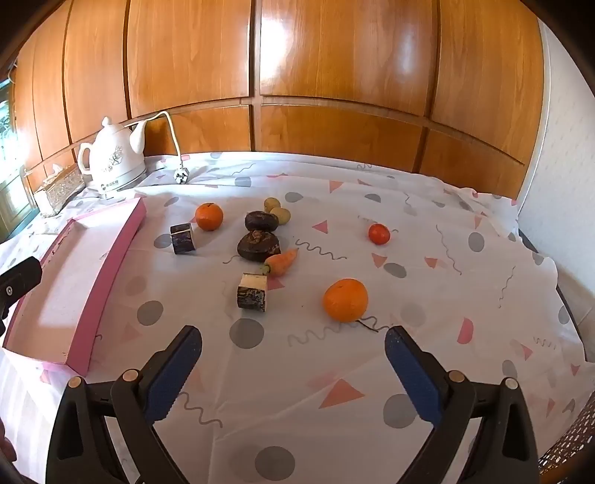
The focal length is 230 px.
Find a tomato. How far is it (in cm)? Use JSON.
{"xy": [379, 234], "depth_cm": 28.9}
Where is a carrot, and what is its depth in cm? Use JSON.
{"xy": [277, 264], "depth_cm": 23.6}
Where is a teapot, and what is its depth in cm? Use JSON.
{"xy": [116, 158], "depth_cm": 36.9}
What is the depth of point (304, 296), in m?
0.227
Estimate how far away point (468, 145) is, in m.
0.377
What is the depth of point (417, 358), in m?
0.074
